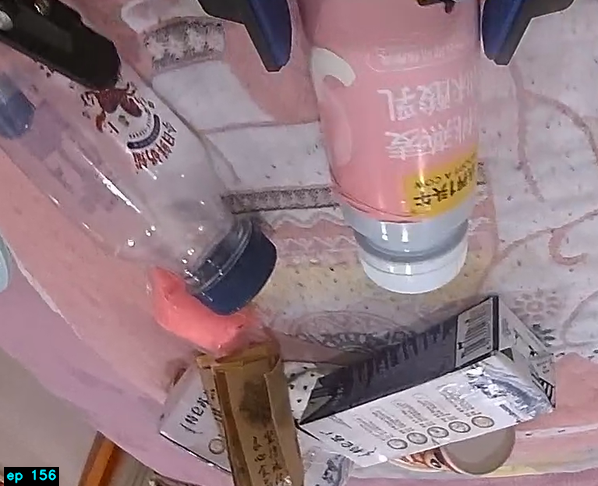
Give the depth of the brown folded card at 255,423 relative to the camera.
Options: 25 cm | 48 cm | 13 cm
25 cm
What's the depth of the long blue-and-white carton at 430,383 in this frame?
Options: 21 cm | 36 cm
21 cm
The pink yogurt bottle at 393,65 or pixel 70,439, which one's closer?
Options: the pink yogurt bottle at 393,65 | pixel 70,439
the pink yogurt bottle at 393,65
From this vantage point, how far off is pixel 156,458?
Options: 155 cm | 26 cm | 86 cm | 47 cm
155 cm
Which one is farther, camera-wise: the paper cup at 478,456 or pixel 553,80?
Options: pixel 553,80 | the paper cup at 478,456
the paper cup at 478,456
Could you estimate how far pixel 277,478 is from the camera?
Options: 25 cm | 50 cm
25 cm
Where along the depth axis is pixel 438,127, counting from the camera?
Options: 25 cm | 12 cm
12 cm
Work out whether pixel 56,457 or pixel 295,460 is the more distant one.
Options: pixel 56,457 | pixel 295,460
pixel 56,457
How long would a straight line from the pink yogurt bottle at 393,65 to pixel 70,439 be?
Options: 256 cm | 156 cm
256 cm
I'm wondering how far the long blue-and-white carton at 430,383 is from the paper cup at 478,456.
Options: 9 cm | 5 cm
9 cm
